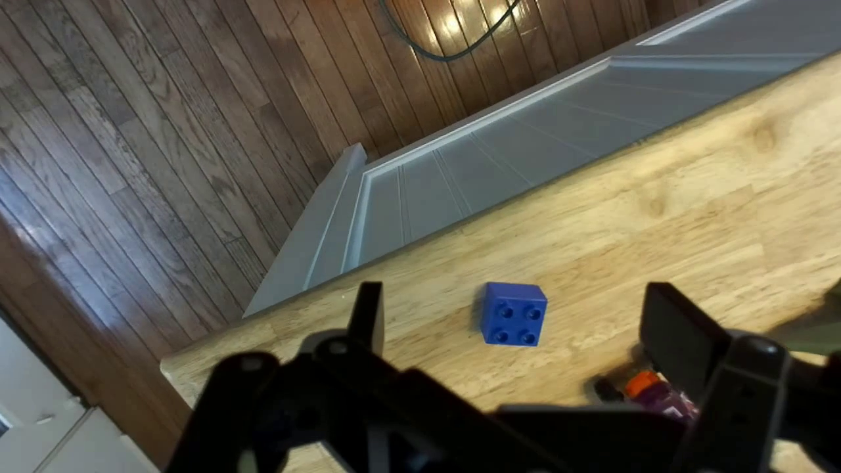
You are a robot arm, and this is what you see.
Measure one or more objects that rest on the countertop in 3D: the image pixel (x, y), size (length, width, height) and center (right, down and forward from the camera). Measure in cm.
blue toy block: [513, 315]; [3.5, 3.3, 2.5]; [5.1, 4.3, 28.0] cm

